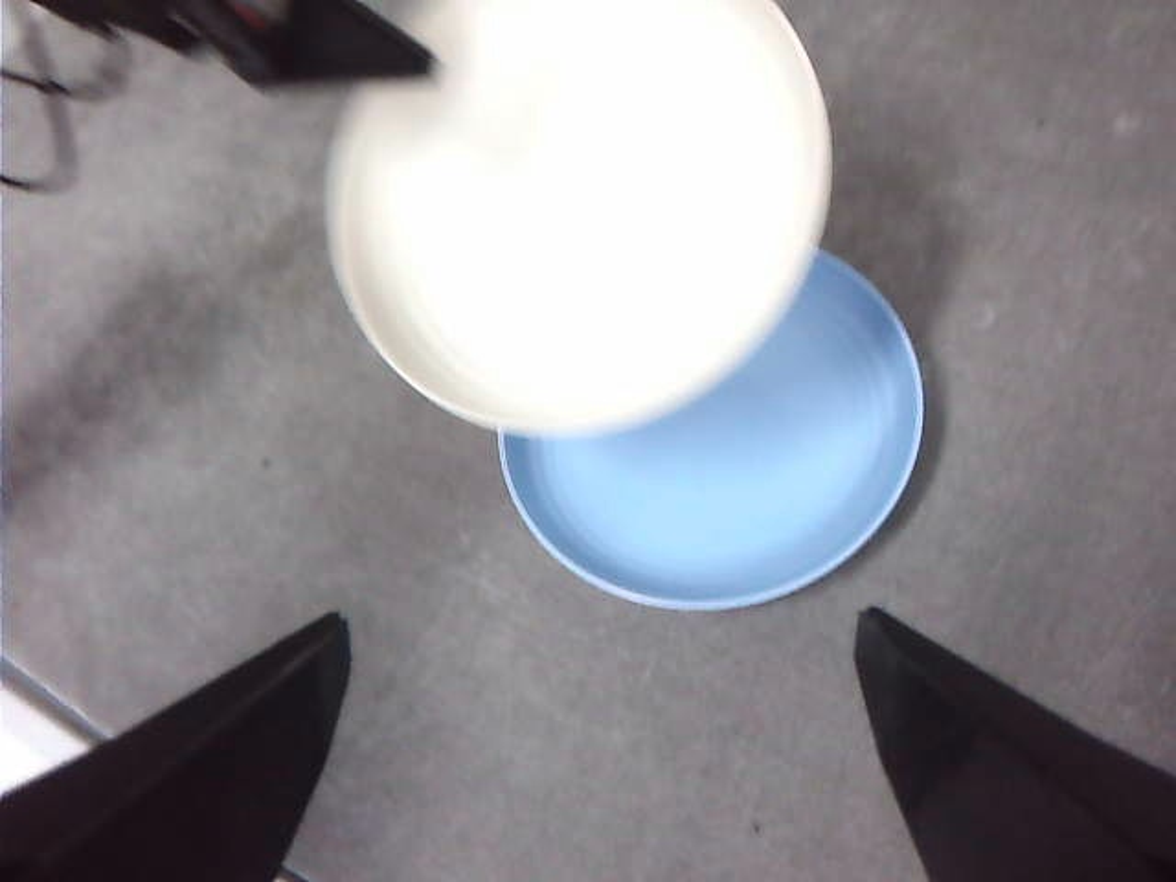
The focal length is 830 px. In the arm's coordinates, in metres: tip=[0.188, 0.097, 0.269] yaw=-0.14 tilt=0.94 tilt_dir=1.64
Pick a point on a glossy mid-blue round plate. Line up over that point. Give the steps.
Glossy mid-blue round plate: pixel (735, 482)
Going straight down, the gripper lands at: (765, 825)
Gap right in the picture ≈ 0.000 m
Gap up in the picture ≈ 0.148 m
Picture right, in the arm's axes = (cos(yaw), sin(yaw)) = (cos(-0.14), sin(-0.14)) = (0.990, -0.140)
Picture up, in the arm's axes = (-sin(yaw), cos(yaw)) = (0.140, 0.990)
Move = gap right × picture right + gap up × picture up = 0.000 × (0.990, -0.140) + 0.148 × (0.140, 0.990) = (0.021, 0.147) m
Goal = tip + move = (0.188, 0.097) + (0.021, 0.147) = (0.209, 0.244) m
Length of the move = √(0.021² + 0.147²) = 0.148 m
Lined up before moving (within 0.02 m)? 0.148 ≥ 0.02, so no
